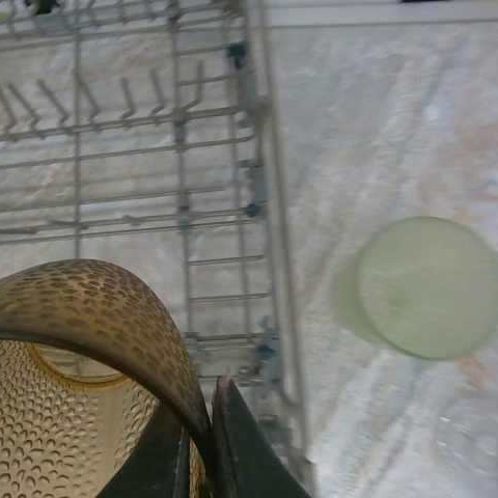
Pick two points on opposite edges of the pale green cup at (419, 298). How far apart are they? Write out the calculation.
Physical size ≈ 7.9 cm
Endpoints: (401, 351), (447, 220)
Size in the image = √((447 - 401)² + (351 - 220)²) = 139 px
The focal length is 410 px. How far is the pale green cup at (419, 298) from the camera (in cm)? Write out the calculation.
Depth = focal length × physical size / size in the image = 410 × 7.9 / 139 = 23.3 cm
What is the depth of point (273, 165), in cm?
36.1
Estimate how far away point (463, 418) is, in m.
0.304
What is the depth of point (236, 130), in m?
0.371
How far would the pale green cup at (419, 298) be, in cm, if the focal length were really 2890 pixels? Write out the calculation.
Depth = focal length × physical size / size in the image = 2890 × 7.9 / 139 = 164.3 cm
